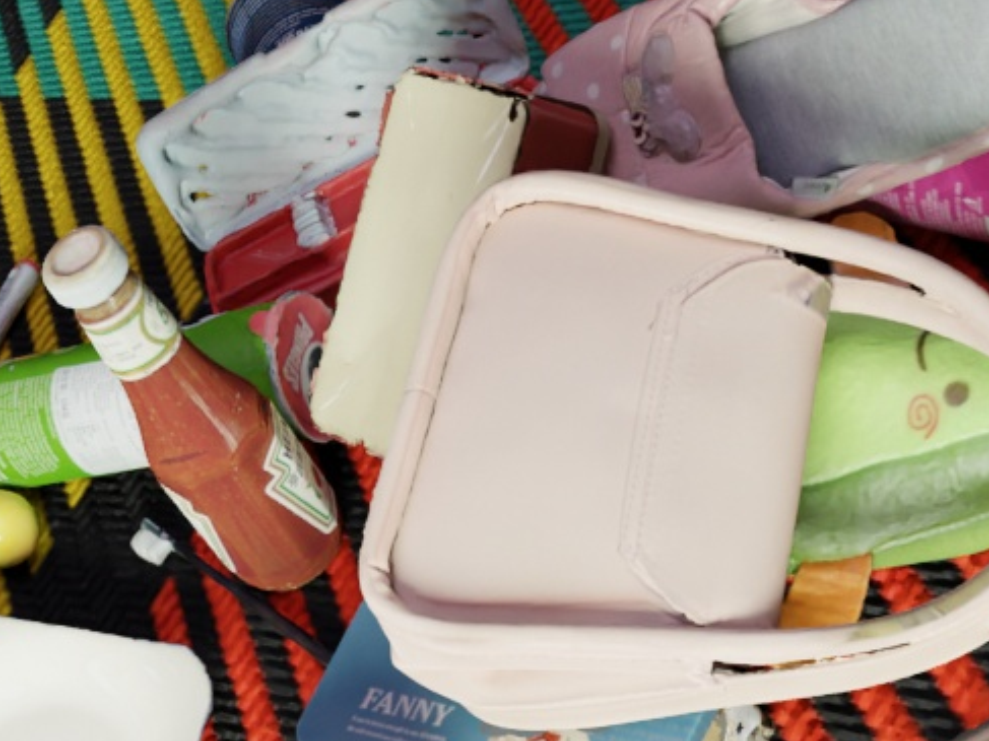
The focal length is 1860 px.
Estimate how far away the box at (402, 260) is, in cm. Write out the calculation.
Edges: (484, 84), (383, 455)
True span: about 17.0 cm
Apparent span = sqrt((484 - 383)^2 + (455 - 84)^2) = 385 px
Depth = focal length * true span / apparent span = 1860 * 17.0 / 385 = 82.1 cm
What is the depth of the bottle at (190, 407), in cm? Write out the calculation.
Edges: (100, 225), (306, 585)
True span: about 18.0 cm
Apparent span = sqrt((306 - 100)^2 + (585 - 225)^2) = 415 px
Depth = focal length * true span / apparent span = 1860 * 18.0 / 415 = 80.7 cm
